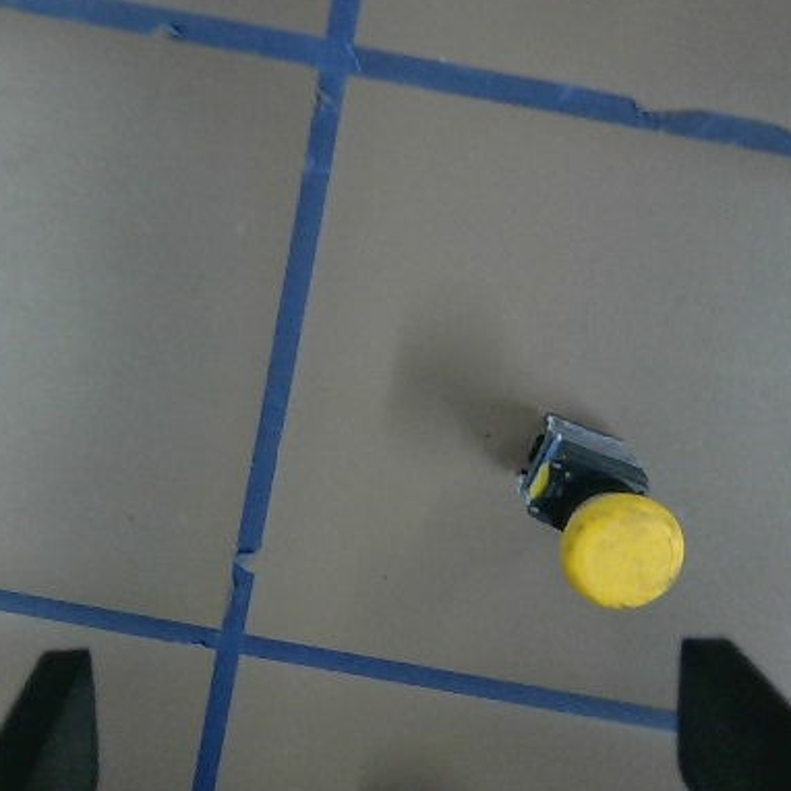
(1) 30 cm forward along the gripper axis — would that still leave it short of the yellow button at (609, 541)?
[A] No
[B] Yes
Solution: A
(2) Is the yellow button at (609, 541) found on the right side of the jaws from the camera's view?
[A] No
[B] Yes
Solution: B
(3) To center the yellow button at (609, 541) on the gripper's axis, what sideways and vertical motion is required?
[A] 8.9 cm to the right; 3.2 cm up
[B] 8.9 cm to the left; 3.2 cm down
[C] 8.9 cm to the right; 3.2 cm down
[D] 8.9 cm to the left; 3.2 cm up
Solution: C
